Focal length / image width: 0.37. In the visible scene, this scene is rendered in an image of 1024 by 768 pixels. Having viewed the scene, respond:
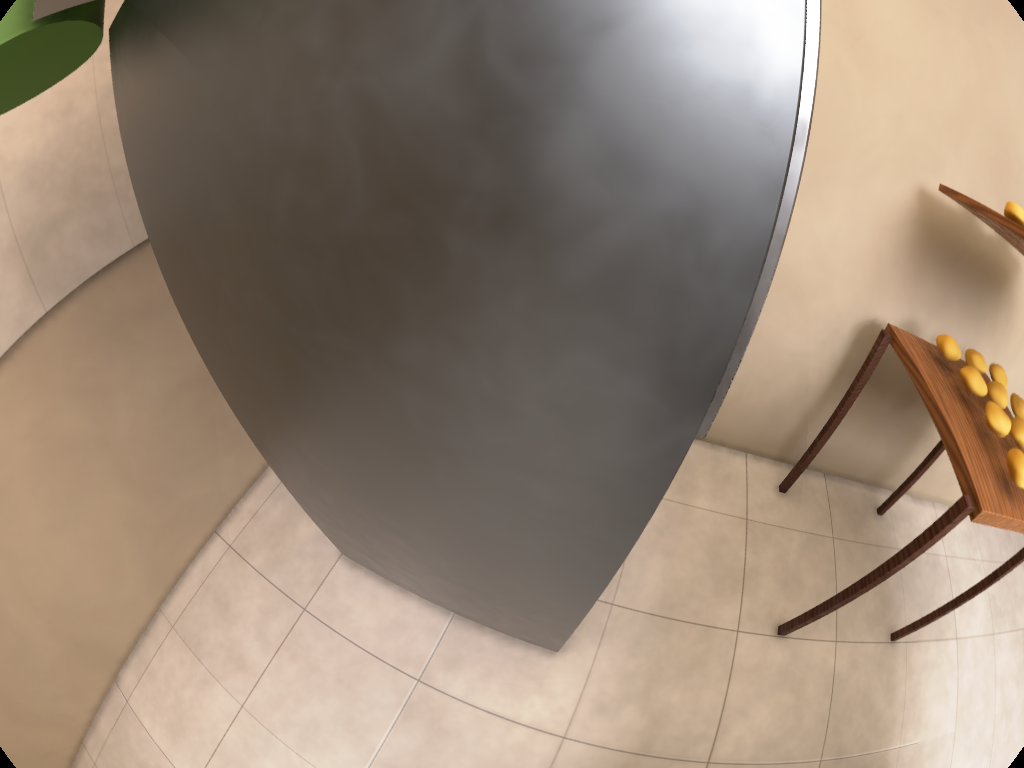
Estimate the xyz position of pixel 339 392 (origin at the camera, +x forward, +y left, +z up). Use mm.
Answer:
(340, 167, -8)

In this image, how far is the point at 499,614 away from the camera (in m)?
0.696

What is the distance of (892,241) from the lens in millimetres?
605

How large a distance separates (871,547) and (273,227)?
1.840 metres

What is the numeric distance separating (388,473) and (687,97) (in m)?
0.430

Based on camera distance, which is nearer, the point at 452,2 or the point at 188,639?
the point at 452,2

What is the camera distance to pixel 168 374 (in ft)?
2.565

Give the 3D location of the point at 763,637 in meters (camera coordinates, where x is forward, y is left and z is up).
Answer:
(0.756, -0.735, -0.741)

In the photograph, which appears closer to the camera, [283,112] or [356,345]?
[283,112]

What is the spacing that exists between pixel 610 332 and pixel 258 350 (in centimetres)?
38.7

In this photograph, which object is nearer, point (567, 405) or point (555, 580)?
point (567, 405)

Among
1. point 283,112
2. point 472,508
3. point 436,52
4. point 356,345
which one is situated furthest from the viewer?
point 472,508

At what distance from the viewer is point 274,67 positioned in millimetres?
143

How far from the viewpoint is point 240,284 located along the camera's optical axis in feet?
0.985

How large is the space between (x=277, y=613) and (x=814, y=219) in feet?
6.162

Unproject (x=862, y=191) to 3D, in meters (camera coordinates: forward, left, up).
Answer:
(0.584, -0.907, 0.498)

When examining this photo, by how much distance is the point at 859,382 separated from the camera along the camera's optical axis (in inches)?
29.86

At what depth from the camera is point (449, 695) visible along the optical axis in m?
0.719

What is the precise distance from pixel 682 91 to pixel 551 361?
15.5 centimetres

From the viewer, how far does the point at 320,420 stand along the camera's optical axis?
40.4cm

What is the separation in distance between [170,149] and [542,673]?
3.936ft

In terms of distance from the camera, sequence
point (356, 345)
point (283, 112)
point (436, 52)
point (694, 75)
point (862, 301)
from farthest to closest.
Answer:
point (862, 301) > point (356, 345) > point (283, 112) > point (436, 52) > point (694, 75)

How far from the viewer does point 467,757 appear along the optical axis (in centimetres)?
59.0
